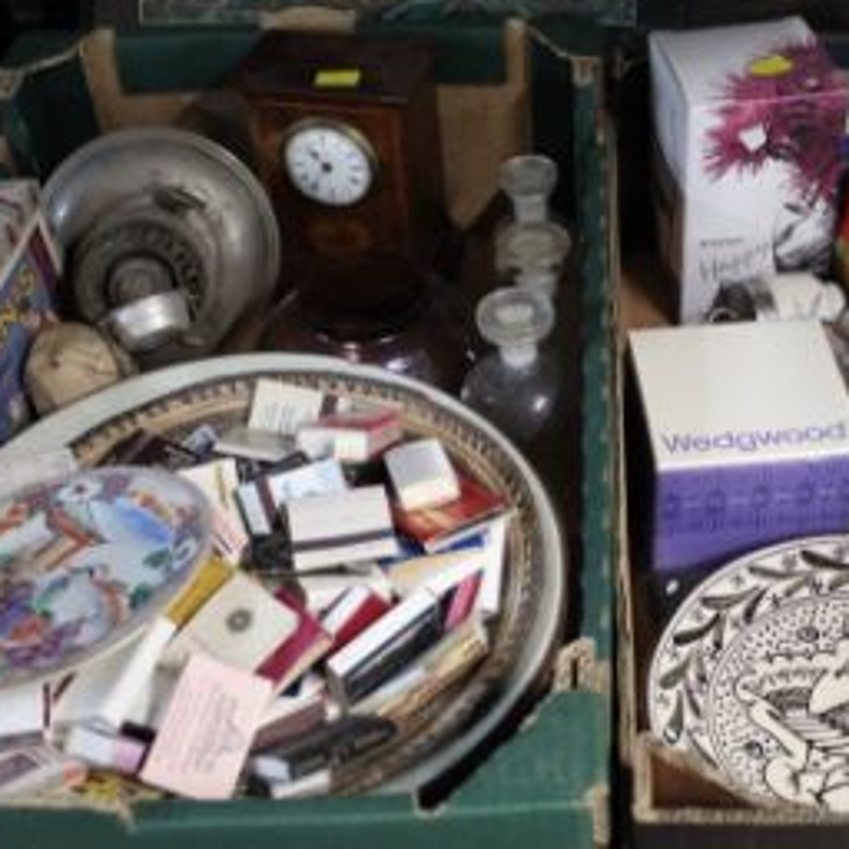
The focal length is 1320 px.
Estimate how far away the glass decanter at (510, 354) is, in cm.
106.2
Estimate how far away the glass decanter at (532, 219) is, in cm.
108.5
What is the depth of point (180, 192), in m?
1.176
